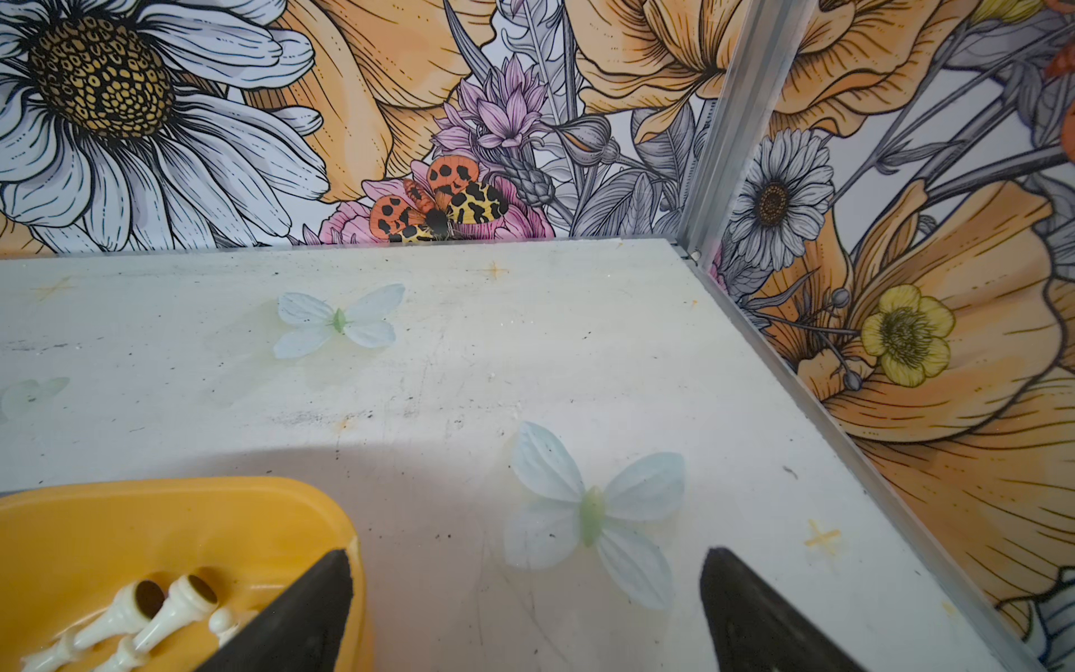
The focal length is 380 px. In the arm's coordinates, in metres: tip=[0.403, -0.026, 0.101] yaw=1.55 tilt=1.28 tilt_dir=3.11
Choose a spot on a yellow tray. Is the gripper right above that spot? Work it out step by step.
Yellow tray: pixel (116, 523)
Where the gripper would land: (517, 655)
Gap right in the picture ~ -0.153 m
Gap up in the picture ~ 0.030 m
Picture right, in the arm's axes = (cos(yaw), sin(yaw)) = (cos(1.55), sin(1.55)) = (0.021, 1.000)
Picture up, in the arm's axes = (-sin(yaw), cos(yaw)) = (-1.000, 0.021)
Move = gap right * picture right + gap up * picture up = -0.153 * (0.021, 1.000) + 0.030 * (-1.000, 0.021) = (-0.033, -0.152) m
New position = tip + move = (0.403, -0.026) + (-0.033, -0.152) = (0.370, -0.178) m
Distance to move = sqrt((-0.033)**2 + (-0.152)**2) = 0.156 m
Lined up (within 0.02 m)? 0.156 >= 0.02, so no
